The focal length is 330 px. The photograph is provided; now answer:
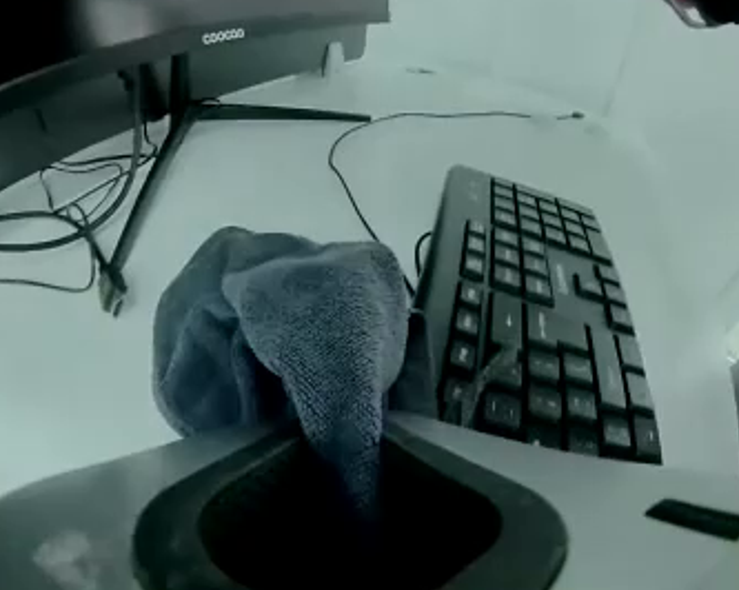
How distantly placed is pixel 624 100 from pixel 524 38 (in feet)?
0.836

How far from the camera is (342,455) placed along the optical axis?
87 millimetres

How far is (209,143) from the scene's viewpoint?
293mm

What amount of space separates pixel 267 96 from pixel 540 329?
0.435m

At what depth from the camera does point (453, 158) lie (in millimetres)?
329

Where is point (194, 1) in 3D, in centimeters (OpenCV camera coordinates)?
(-12.5, -21.3, 16.8)

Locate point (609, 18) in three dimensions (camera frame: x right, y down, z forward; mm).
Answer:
(509, -533, 473)

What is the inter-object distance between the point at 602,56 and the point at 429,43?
1.276 ft

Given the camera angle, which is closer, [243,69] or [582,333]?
[582,333]

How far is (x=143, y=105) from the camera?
0.273 metres

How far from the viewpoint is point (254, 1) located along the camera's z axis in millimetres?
210

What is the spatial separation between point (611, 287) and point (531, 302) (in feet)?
0.228

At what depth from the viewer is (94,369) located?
0.138 metres

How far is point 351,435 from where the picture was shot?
0.287ft

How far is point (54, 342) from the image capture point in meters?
0.140

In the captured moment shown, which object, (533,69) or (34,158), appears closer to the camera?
(34,158)

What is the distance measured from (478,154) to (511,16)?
517 millimetres

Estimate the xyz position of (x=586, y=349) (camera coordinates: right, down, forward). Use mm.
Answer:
(113, 30, 163)

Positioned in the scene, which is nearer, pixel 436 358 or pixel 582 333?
pixel 436 358

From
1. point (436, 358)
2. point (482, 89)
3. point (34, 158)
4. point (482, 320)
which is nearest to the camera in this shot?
point (436, 358)

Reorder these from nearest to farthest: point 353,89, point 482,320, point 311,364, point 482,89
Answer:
point 311,364
point 482,320
point 353,89
point 482,89

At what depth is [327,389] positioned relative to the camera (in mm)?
89

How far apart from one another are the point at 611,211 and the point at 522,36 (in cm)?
54.6
